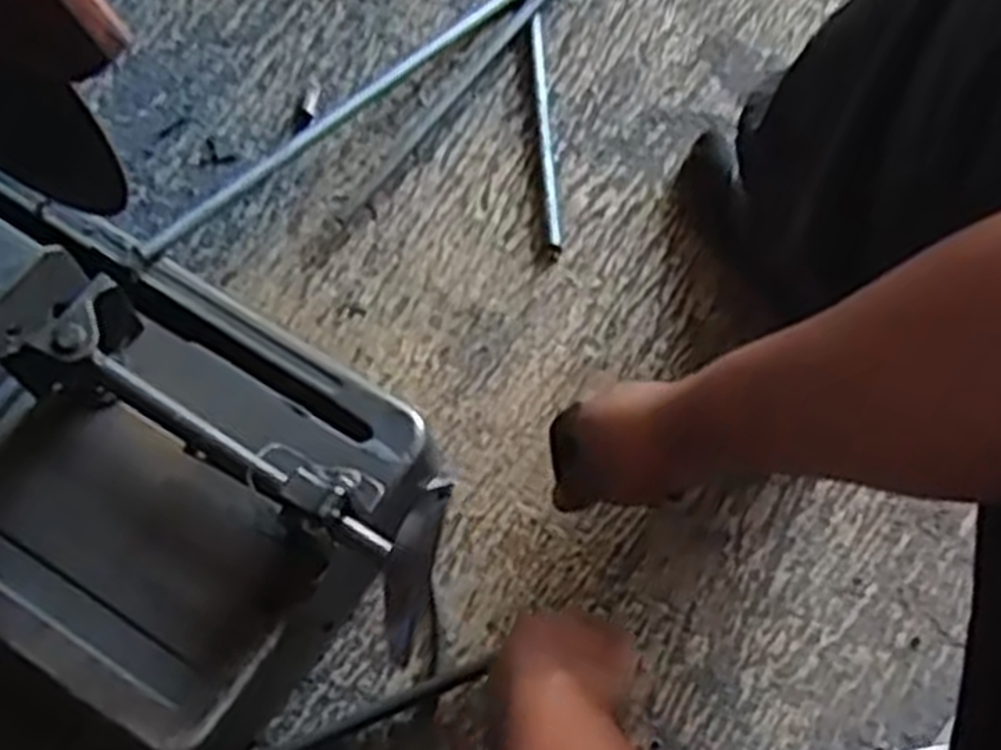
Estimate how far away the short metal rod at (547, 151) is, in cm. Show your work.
Edge pixels: (533, 17), (555, 259)
Physical size ~ 19.0 cm
Size in the image = sqrt((555 - 533)**2 + (259 - 17)**2) = 243 px
Focal length ~ 1090 px
Distance = focal length * physical size / size in the image = 1090 * 19.0 / 243 = 85.2 cm
